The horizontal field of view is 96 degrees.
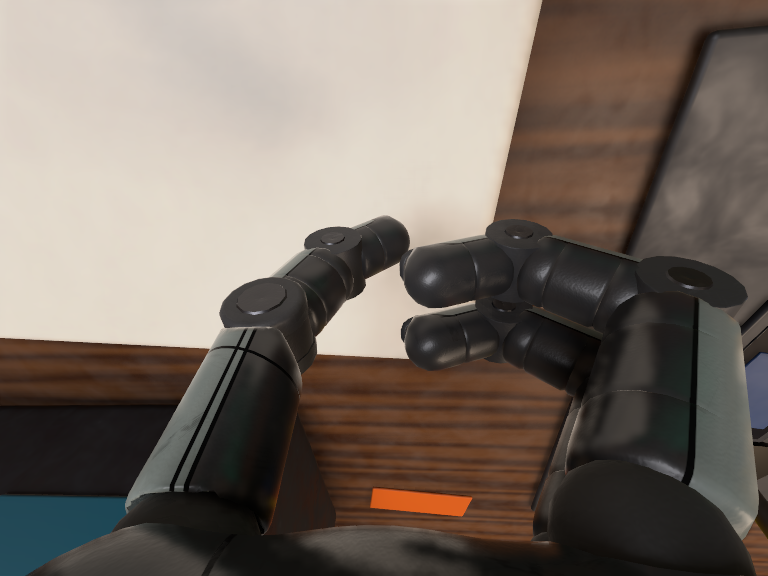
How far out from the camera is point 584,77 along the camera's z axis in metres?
0.25

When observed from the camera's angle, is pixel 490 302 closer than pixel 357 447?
Yes

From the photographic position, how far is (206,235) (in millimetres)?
188

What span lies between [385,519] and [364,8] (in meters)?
0.81

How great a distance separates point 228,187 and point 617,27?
0.27 m

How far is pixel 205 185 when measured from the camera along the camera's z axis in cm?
17.1

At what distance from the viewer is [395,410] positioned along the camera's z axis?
488 millimetres

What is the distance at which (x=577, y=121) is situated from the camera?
0.862 feet

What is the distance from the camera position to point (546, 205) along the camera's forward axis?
303 millimetres

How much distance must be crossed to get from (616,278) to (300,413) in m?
0.50

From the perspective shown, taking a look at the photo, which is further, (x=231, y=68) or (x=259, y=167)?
(x=259, y=167)

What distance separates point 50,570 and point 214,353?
0.04m

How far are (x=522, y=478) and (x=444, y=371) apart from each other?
30.2 cm

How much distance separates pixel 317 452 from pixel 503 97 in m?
0.57

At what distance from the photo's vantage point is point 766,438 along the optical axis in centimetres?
45.1

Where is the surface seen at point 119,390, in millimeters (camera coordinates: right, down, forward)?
(-374, 145, 494)

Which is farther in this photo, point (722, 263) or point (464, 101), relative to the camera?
point (722, 263)

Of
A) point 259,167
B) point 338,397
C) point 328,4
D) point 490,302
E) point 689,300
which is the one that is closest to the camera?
point 689,300

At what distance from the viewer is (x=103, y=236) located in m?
0.19

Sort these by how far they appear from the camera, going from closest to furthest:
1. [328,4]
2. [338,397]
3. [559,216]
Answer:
[328,4], [559,216], [338,397]

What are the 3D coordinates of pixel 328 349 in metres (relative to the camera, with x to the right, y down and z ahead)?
(-0.037, 0.041, 0.235)

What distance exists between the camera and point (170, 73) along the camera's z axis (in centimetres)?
14.3

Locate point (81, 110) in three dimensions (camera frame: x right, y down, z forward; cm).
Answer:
(-13.3, -7.8, 15.4)
